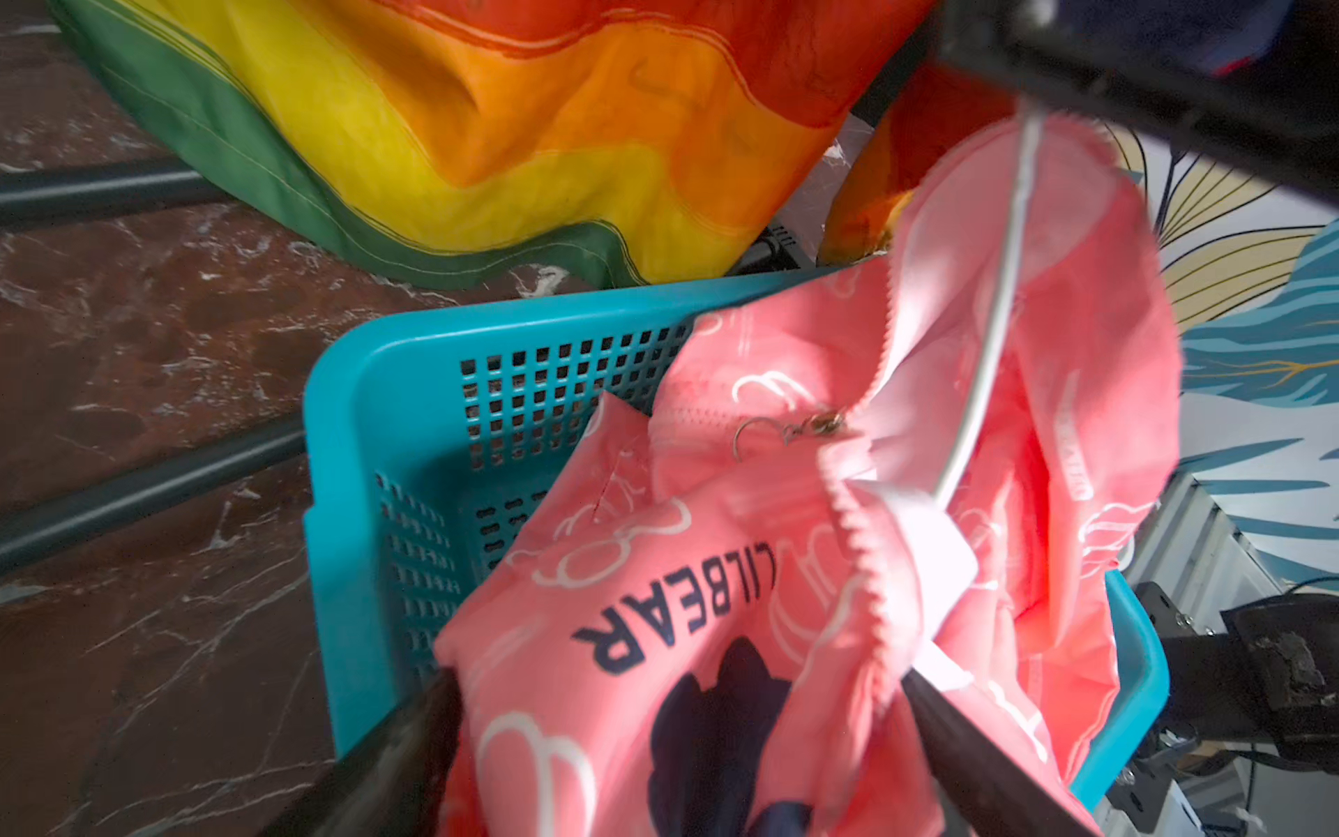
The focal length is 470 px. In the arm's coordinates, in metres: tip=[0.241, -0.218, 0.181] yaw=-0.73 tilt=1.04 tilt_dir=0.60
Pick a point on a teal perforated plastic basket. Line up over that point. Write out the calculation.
Teal perforated plastic basket: at (448, 402)
Where the gripper would land: (541, 697)
Offset right in the image ≈ -0.064 m
Offset up in the image ≈ 0.104 m
Image right, in the arm's axes = (cos(yaw), sin(yaw)) = (cos(-0.73), sin(-0.73)) = (0.745, -0.667)
Image up, in the arm's axes = (-sin(yaw), cos(yaw)) = (0.667, 0.745)
Move = offset right * image right + offset up * image up = -0.064 * (0.745, -0.667) + 0.104 * (0.667, 0.745) = (0.022, 0.120) m
Goal = tip + move = (0.241, -0.218) + (0.022, 0.120) = (0.263, -0.098) m
Length of the move = sqrt(0.022^2 + 0.120^2) = 0.122 m
Lined up already (within 0.02 m)? 0.122 >= 0.02, so no
